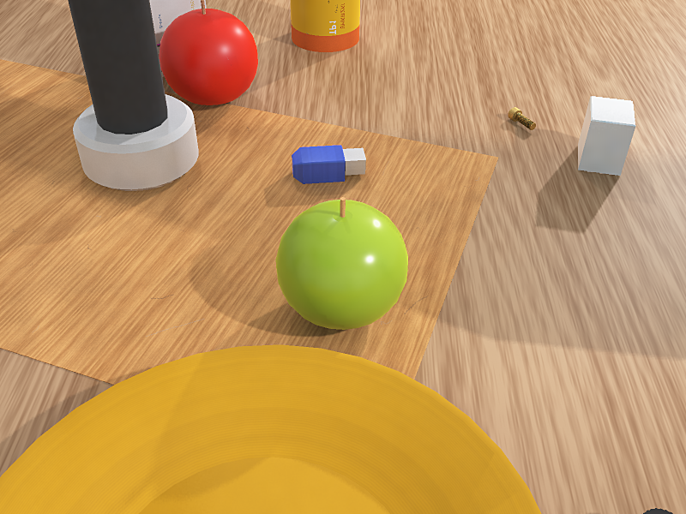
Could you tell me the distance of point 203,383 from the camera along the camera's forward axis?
32.2 cm

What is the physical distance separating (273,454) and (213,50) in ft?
1.019

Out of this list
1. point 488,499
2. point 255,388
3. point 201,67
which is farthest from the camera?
point 201,67

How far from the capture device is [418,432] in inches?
12.04

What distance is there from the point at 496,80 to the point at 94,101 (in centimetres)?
32.1

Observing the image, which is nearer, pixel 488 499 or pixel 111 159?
pixel 488 499

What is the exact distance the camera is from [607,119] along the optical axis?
18.40 inches

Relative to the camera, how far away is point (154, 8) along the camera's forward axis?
55.6cm

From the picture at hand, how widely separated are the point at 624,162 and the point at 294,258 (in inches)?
10.96

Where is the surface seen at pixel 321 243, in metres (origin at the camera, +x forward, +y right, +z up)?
(0.338, -0.010, 0.006)

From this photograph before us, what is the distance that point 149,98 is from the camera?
448 millimetres

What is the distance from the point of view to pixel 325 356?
328 millimetres

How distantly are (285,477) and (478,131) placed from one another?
1.047 feet

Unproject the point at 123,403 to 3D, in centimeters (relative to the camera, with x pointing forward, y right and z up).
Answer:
(31.1, -9.5, -6.3)

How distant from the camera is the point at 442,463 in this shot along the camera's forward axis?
0.971 feet

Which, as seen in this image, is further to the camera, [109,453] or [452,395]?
[452,395]

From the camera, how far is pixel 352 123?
538 millimetres
